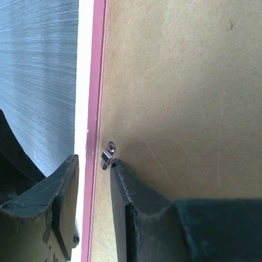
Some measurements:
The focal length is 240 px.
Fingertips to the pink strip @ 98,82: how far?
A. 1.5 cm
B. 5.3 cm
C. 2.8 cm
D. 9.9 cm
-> B
